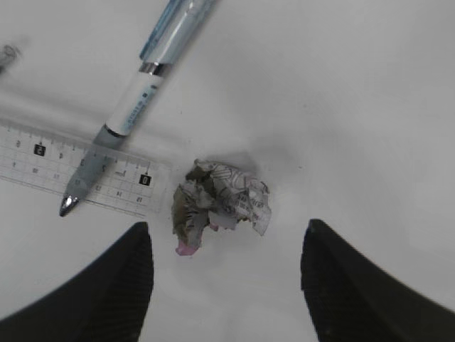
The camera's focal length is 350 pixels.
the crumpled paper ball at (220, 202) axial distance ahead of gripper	0.046 m
